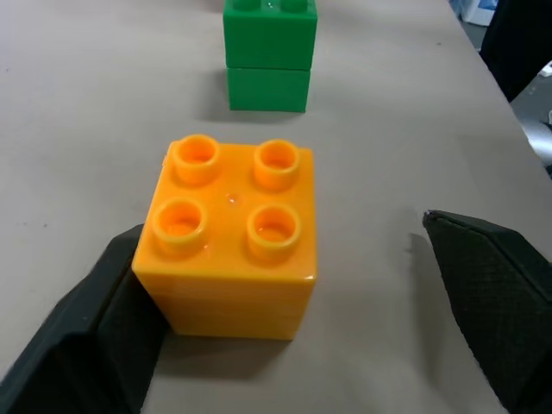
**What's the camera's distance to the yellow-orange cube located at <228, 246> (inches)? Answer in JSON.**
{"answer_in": 2.5}

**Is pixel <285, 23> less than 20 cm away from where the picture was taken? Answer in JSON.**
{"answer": true}

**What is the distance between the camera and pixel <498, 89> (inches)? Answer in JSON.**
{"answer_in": 6.1}

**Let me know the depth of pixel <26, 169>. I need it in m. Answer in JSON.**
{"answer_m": 0.107}

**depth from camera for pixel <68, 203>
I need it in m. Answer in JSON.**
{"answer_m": 0.101}

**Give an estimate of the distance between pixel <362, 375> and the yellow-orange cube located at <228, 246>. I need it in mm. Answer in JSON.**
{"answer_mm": 45}

